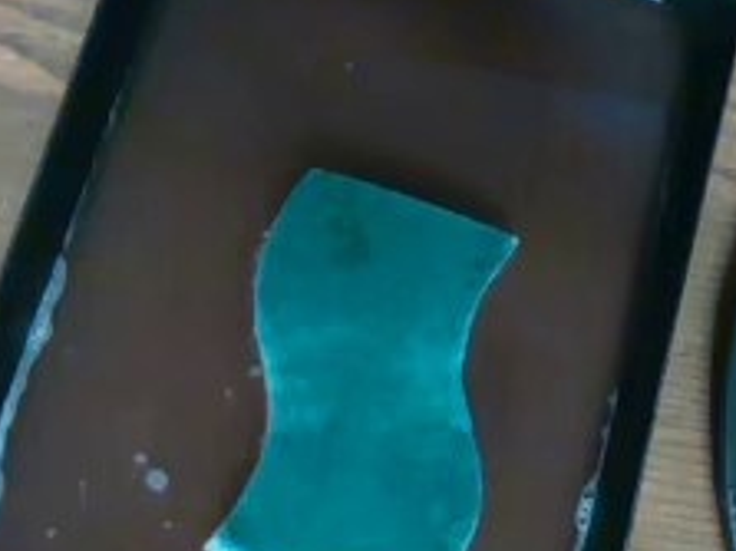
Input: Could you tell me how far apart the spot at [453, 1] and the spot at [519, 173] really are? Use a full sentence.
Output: The vector from the spot at [453, 1] to the spot at [519, 173] has a length of 6.2 centimeters.
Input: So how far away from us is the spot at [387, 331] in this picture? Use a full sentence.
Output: Relative to the camera, the spot at [387, 331] sits at a depth of 33.1 centimeters.
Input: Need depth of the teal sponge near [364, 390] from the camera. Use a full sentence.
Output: In this image, the depth of the teal sponge near [364, 390] is roughly 32.6 centimeters.
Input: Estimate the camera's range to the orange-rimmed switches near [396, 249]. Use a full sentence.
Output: I can't find the orange-rimmed switches in this picture.
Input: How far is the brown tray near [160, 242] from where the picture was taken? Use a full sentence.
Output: By my estimate, the brown tray near [160, 242] is 34.2 centimeters from the camera.
